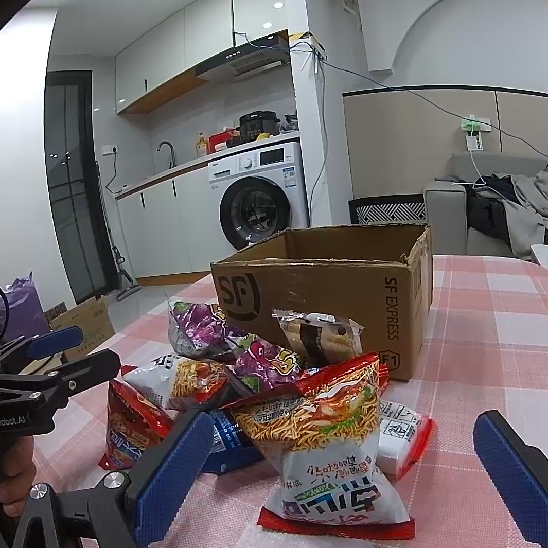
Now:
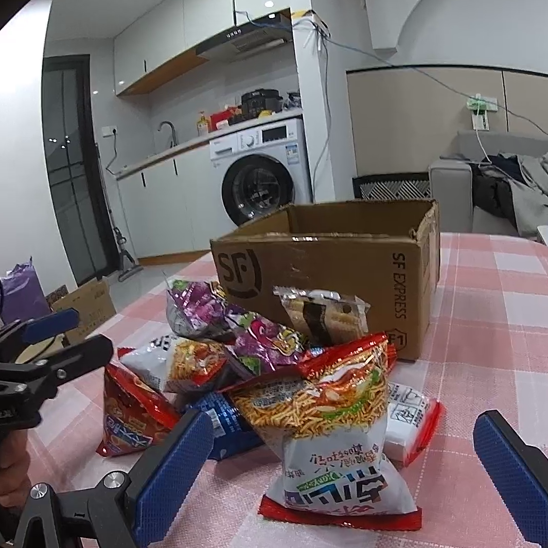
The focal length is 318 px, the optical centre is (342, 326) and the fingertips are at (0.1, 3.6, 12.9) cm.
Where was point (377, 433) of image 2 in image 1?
[370, 446]
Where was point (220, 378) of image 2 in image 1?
[221, 396]
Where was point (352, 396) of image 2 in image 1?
[346, 412]
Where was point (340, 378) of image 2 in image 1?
[335, 395]
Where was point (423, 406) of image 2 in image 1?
[415, 422]
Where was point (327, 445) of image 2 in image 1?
[323, 456]
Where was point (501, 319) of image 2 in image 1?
[493, 338]
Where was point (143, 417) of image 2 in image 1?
[146, 432]
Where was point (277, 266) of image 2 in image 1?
[275, 290]
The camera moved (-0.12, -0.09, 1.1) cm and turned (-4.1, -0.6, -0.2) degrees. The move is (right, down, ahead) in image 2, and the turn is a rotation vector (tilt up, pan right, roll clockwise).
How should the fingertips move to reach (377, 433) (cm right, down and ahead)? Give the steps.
Match in image 1: (370, 446)
Lens distortion: too large to triangulate
Estimated depth ≈ 12.9 cm
Right of the camera ≈ 1.5 cm
Down from the camera ≈ 4.6 cm
Offset = (right, down, depth) - fingertips = (1.5, 4.6, 12.9) - (0.1, 3.6, 12.9) = (1.4, 1.0, 0.0) cm
If I closed now, would that point be between the fingertips? yes
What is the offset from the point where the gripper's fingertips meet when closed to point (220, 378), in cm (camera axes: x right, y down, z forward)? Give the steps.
Match in image 1: (221, 396)
Lens distortion: small
Without the rotation = (221, 396) rotated by (4.1, 0.6, 0.2) degrees = (226, 372)
Parallax in x = 226 - 220 = 6 px, too small to triangulate
Estimated depth ≈ 19.1 cm
Right of the camera ≈ -7.9 cm
Down from the camera ≈ 3.4 cm
Offset = (right, down, depth) - fingertips = (-7.9, 3.4, 19.1) - (0.1, 3.6, 12.9) = (-8.0, -0.2, 6.2) cm
If I closed now, would that point be between the fingertips? no
